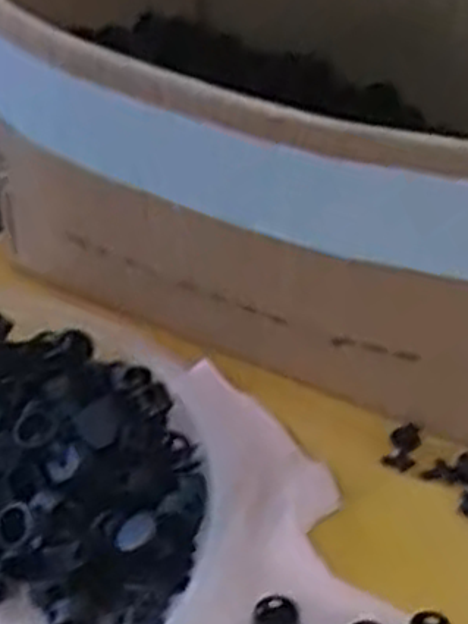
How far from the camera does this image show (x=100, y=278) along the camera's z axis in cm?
49.0

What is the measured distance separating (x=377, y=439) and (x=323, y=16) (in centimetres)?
26.6

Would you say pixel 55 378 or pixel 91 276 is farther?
pixel 91 276

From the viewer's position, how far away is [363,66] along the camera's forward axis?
0.600 metres

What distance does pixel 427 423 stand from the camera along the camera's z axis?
1.427 feet

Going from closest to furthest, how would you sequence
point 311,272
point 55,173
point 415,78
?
point 311,272
point 55,173
point 415,78

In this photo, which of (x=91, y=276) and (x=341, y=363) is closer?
(x=341, y=363)

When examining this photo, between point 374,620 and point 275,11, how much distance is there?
1.209 ft

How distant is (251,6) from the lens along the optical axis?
0.601 m

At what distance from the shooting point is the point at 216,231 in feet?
1.359

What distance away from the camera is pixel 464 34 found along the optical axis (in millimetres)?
563

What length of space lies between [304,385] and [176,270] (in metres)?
0.078

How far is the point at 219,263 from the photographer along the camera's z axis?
0.429 metres

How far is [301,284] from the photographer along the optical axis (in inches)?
16.40

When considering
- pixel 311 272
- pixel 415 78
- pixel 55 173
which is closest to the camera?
pixel 311 272

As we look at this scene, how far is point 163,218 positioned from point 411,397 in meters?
0.129

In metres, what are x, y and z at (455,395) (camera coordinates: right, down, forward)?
(0.093, 0.035, 0.420)

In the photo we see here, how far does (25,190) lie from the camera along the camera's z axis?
47.9 cm

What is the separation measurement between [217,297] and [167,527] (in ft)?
0.382

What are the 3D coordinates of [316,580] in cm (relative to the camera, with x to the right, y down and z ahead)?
(3.1, 10.1, 37.4)

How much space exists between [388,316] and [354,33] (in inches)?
9.48

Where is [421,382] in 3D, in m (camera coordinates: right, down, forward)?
(0.079, 0.030, 0.426)
